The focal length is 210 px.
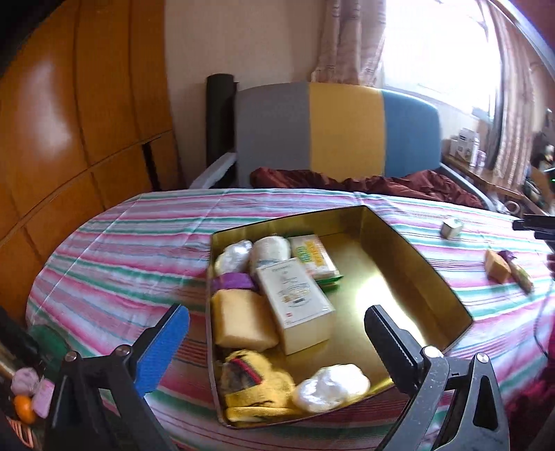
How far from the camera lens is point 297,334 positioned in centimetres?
18.8

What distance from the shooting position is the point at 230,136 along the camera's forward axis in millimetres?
1038

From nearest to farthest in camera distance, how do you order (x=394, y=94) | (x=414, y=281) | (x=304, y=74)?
(x=414, y=281) < (x=394, y=94) < (x=304, y=74)

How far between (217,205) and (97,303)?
356 millimetres

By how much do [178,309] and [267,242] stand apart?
0.210 m

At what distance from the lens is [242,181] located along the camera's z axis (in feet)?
3.482

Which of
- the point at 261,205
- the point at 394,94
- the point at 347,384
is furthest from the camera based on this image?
the point at 394,94

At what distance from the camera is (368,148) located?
89.4cm

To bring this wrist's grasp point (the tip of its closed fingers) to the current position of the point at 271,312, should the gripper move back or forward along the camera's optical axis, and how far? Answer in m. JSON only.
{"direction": "forward", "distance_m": 0.075}

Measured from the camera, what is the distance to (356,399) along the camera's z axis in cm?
13.1

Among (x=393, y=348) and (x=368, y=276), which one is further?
(x=368, y=276)

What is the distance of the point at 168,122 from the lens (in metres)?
1.082

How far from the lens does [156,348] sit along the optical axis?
7.2 cm

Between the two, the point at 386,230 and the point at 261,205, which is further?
the point at 261,205

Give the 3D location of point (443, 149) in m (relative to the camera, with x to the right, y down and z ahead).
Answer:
(1.190, -0.666, 1.056)

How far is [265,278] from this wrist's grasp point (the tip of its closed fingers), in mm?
106

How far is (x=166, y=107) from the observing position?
1.031 meters

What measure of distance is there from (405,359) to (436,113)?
1324mm

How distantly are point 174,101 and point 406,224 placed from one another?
1.471 meters

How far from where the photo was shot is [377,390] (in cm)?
16.1

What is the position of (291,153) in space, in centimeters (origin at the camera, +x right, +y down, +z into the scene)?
(7.7, -42.7, 96.4)

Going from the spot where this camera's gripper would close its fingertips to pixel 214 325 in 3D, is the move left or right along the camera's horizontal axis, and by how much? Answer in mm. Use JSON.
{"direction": "left", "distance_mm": 60}

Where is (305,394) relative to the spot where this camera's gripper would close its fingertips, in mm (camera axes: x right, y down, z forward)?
(23, 87, 7)

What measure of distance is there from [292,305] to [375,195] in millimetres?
432

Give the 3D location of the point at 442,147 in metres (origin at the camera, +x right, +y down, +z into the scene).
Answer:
(1.180, -0.676, 1.053)

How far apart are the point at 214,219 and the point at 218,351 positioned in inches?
12.79

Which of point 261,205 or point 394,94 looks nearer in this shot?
point 261,205
